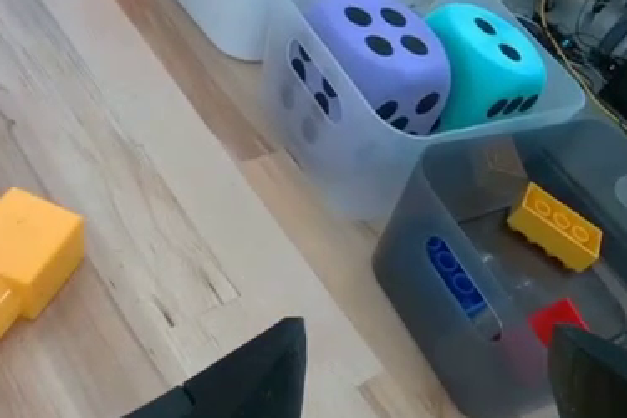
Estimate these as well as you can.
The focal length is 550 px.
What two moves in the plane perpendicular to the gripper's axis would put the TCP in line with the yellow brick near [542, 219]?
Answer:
The gripper should go 0.099 meters right and 0.054 meters down.
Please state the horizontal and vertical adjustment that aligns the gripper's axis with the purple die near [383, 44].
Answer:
Shift 0.009 meters left and 0.057 meters up.
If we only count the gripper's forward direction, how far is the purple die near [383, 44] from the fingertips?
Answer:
0.231 meters.
